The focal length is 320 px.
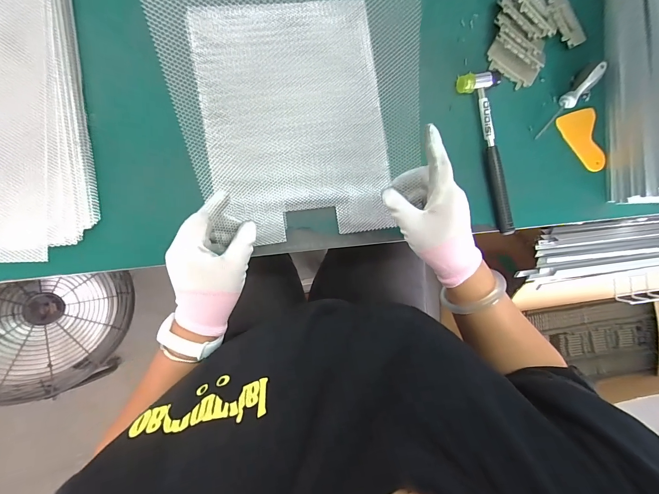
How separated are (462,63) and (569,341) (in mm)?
885

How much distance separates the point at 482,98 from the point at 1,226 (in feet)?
2.144

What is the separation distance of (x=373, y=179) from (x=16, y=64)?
462 mm

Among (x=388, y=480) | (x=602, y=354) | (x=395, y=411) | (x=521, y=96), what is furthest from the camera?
(x=602, y=354)

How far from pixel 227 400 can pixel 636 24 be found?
73.2 centimetres

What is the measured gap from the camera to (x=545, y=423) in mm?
235

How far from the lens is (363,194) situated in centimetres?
46.2

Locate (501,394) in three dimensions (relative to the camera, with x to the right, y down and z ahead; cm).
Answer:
(13.9, 11.9, 25.8)

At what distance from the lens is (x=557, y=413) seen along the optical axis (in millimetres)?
244

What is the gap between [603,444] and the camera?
21.6 centimetres

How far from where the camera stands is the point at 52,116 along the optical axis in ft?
1.270

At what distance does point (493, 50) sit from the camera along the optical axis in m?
0.486

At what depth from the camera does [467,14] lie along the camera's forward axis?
0.487 meters

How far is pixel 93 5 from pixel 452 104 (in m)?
0.518

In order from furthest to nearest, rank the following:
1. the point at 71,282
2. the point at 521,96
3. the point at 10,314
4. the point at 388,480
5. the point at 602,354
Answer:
the point at 602,354
the point at 71,282
the point at 10,314
the point at 521,96
the point at 388,480

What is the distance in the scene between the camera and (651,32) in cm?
45.2

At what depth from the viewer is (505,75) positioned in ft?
1.633

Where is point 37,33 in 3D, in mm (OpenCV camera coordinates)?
(-349, -256, 382)

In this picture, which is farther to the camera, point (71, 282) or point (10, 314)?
point (71, 282)

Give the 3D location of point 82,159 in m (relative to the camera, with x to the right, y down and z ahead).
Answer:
(-0.310, -0.110, 0.402)

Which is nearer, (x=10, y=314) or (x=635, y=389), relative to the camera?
(x=10, y=314)

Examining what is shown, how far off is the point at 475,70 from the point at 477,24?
6.8 cm

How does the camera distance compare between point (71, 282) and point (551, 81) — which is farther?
point (71, 282)
